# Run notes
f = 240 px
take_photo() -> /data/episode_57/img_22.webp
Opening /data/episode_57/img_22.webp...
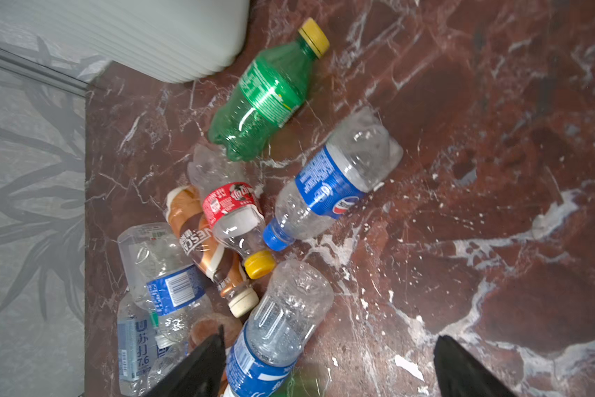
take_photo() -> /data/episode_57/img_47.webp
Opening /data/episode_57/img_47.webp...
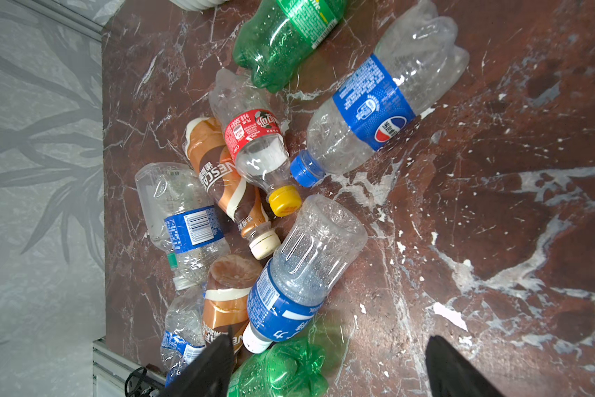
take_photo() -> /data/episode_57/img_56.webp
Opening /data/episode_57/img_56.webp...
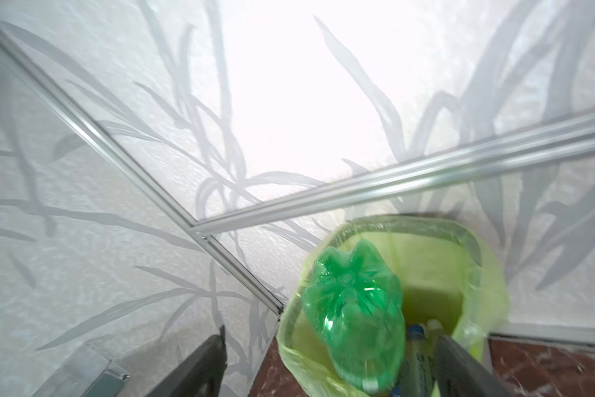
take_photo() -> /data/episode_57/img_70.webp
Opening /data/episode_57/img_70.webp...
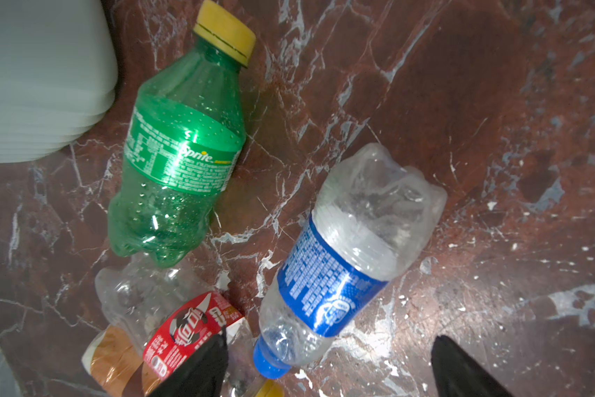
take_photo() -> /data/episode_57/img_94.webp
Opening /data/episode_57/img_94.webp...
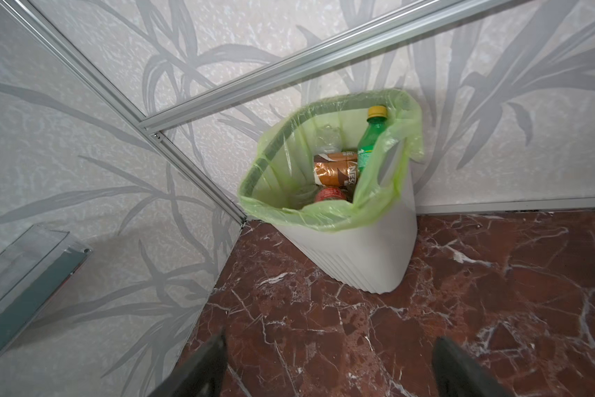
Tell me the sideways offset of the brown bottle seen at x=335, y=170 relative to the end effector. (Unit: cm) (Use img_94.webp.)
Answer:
2.0 cm right
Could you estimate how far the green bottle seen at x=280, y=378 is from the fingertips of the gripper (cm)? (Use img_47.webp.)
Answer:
about 13.9 cm
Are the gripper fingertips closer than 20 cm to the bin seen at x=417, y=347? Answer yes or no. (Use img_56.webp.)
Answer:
no
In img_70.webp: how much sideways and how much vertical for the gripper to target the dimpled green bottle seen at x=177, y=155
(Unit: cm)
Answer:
8.2 cm left and 5.4 cm up
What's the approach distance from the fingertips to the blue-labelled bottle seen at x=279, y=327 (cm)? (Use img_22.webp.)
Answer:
about 8.0 cm
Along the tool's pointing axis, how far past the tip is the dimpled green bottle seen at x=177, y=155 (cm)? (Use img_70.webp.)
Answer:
about 7.1 cm
